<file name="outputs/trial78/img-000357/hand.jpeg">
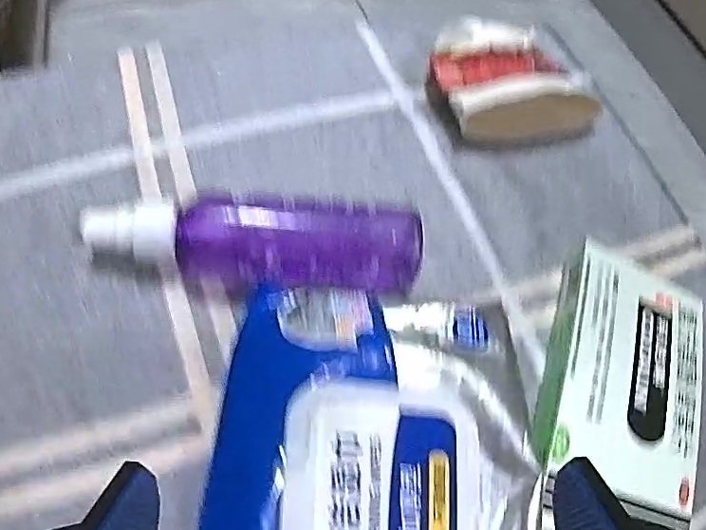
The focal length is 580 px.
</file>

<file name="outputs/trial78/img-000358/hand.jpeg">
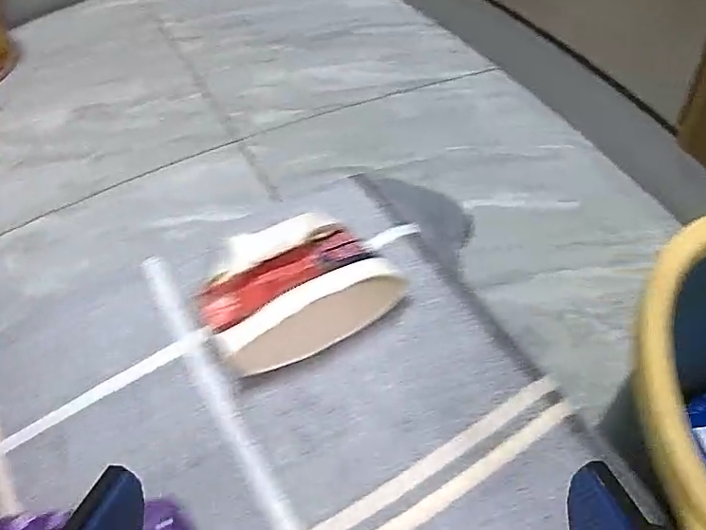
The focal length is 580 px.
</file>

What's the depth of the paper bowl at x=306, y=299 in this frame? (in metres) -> ~0.262 meters
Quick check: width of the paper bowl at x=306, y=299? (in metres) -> ~0.093 meters
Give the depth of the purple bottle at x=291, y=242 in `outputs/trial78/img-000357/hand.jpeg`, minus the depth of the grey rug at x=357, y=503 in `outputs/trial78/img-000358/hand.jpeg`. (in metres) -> -0.034 meters
